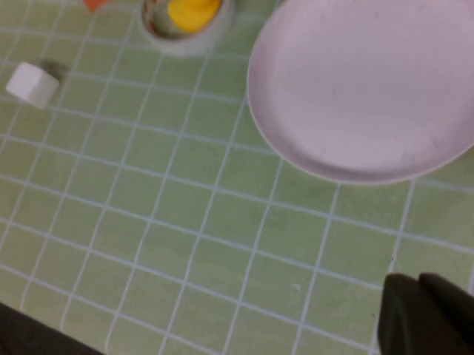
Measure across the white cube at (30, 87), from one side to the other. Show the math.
Actual size: about 3.3 cm
Edge pixels: (23, 100), (42, 69)
Size in the image = sqrt((42 - 23)^2 + (100 - 69)^2) = 36 px
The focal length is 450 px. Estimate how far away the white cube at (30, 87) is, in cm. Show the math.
Depth = focal length * actual size / size in the image = 450 * 3.3 / 36 = 41.2 cm
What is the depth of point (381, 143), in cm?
32.6
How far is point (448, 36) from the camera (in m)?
0.334
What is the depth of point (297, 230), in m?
0.328
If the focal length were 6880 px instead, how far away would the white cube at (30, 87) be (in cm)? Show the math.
Depth = focal length * actual size / size in the image = 6880 * 3.3 / 36 = 630.7 cm
